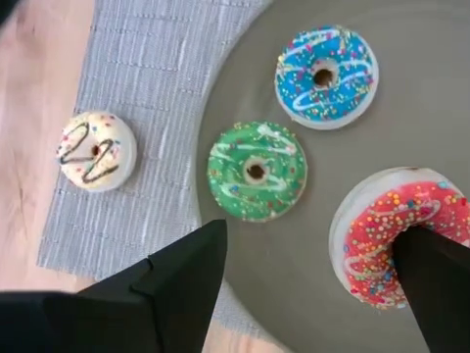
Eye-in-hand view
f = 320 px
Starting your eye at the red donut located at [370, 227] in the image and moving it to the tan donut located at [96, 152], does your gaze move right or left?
left
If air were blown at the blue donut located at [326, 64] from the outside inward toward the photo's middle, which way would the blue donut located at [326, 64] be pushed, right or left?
left
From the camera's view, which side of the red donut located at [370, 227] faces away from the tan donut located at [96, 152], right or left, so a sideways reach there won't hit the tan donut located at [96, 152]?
right
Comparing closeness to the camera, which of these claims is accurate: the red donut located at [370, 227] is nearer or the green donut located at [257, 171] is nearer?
the red donut is nearer
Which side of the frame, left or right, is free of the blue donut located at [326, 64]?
left
